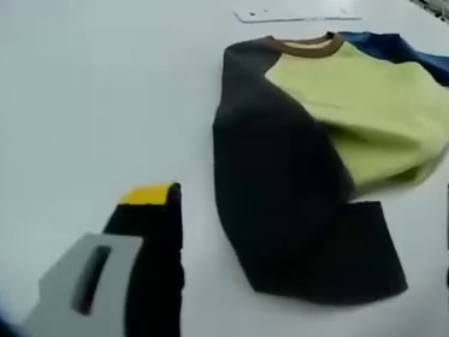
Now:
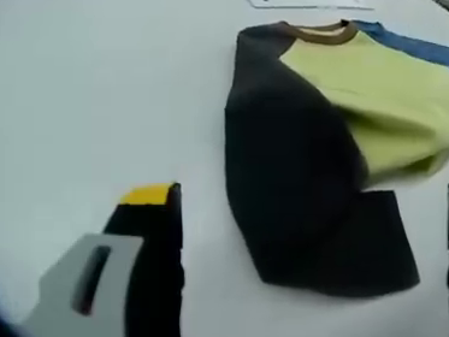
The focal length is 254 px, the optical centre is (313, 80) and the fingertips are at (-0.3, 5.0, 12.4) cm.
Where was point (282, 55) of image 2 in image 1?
[267, 71]
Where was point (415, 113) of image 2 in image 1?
[400, 125]
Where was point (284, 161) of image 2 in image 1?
[270, 177]
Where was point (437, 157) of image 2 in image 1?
[423, 167]
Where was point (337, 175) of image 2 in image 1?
[322, 188]
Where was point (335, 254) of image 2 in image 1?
[322, 264]
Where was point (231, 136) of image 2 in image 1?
[219, 153]
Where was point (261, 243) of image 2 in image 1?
[251, 256]
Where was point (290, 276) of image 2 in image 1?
[280, 286]
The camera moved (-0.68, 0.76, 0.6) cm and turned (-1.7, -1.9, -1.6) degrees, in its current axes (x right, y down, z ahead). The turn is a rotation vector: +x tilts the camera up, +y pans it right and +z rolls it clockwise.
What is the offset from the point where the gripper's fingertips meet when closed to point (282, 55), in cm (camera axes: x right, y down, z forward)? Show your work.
In image 1: (267, 71)
Lens distortion: small
Corrected for the turn = (267, 71) rotated by (1.7, 1.9, 1.6) degrees = (276, 62)
Parallax in y = 62 − 55 = 7 px, too small to triangulate
Estimated depth ≈ 31.4 cm
Right of the camera = (x − centre x) × depth / focal length = (282 − 313) × 31.4 / 254 = -3.8 cm
Down from the camera = (y − centre y) × depth / focal length = (55 − 80) × 31.4 / 254 = -3.1 cm
Offset = (right, down, depth) − fingertips = (-3.8, -3.1, 31.4) − (-0.3, 5.0, 12.4) = (-3.5, -8.1, 19.0) cm
Between the fingers? no
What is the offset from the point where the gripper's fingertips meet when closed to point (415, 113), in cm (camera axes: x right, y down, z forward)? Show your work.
In image 1: (400, 125)
Lens distortion: small
Corrected for the turn = (400, 125) rotated by (1.7, 1.9, 1.6) degrees = (408, 120)
Parallax in x = 408 − 415 = -7 px, too small to triangulate
Estimated depth ≈ 23.5 cm
Right of the camera ≈ 10.2 cm
Down from the camera ≈ 3.3 cm
Offset = (right, down, depth) − fingertips = (10.2, 3.3, 23.5) − (-0.3, 5.0, 12.4) = (10.5, -1.7, 11.1) cm
Between the fingers? no
